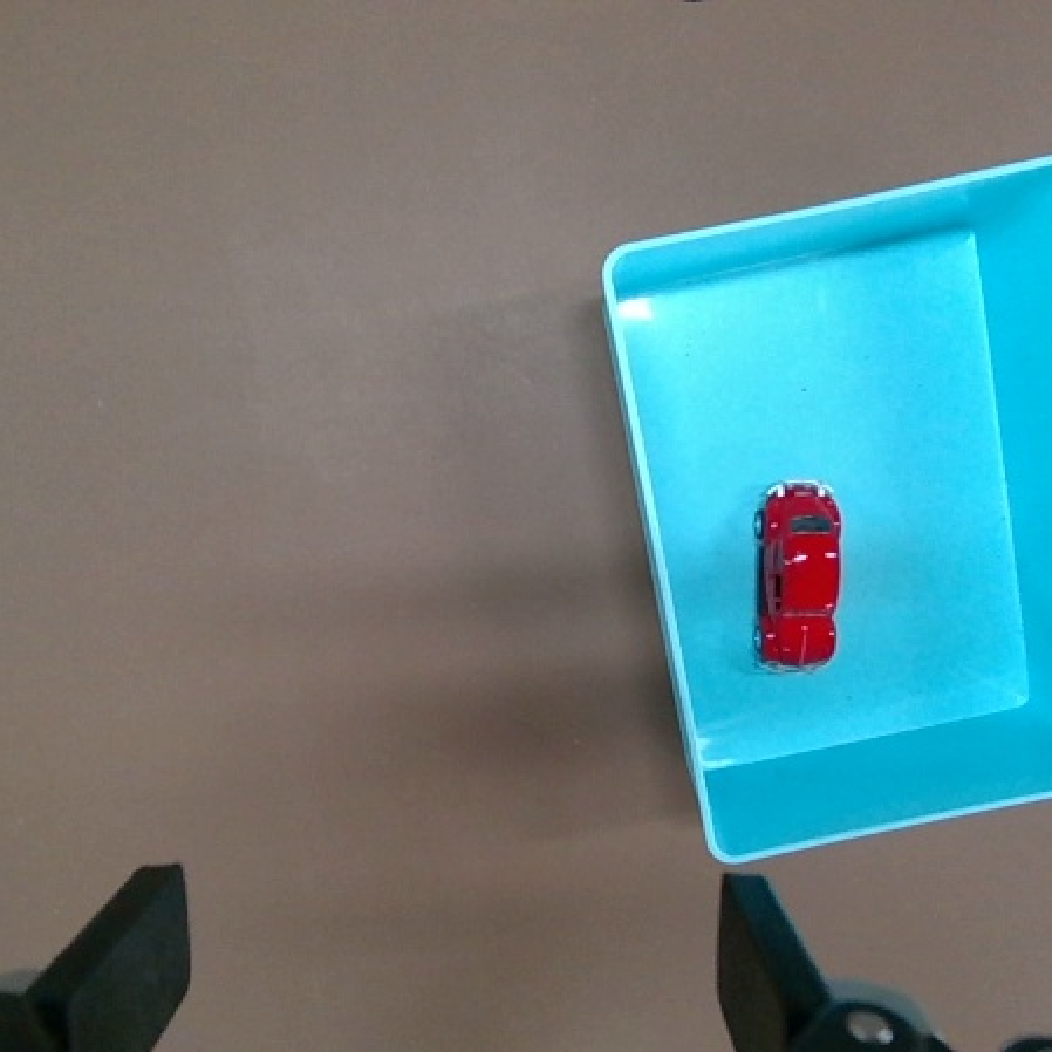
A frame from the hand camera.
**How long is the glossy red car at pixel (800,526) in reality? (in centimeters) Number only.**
11.1

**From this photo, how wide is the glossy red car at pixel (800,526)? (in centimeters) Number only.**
4.6

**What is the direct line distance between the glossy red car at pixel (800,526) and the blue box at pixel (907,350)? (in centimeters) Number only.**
12.7

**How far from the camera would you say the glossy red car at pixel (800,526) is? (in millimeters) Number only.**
517

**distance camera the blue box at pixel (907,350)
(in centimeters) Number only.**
53.4

